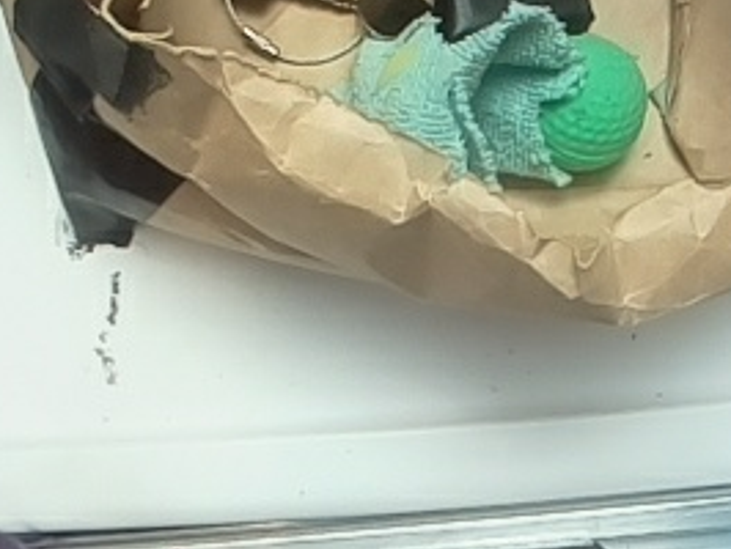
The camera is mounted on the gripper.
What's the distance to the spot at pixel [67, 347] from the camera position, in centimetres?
That's 29.5 cm.
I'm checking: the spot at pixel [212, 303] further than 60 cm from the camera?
no
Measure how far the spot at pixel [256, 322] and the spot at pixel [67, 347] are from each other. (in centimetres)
Around 6.3 cm.
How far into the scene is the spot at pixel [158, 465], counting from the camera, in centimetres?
Close to 29.1 cm.
